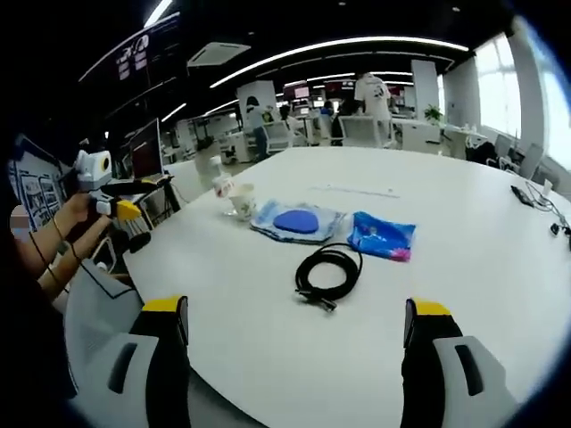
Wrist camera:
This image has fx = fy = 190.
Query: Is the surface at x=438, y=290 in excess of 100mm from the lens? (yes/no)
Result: yes
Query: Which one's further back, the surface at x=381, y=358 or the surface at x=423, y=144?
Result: the surface at x=423, y=144
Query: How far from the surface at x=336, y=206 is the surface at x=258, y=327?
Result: 356mm
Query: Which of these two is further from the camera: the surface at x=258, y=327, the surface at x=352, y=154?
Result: the surface at x=352, y=154
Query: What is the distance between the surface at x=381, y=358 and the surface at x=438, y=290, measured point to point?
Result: 148mm
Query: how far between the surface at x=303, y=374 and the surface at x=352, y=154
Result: 938mm
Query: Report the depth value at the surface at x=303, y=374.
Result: 167mm
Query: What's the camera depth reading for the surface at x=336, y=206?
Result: 488mm
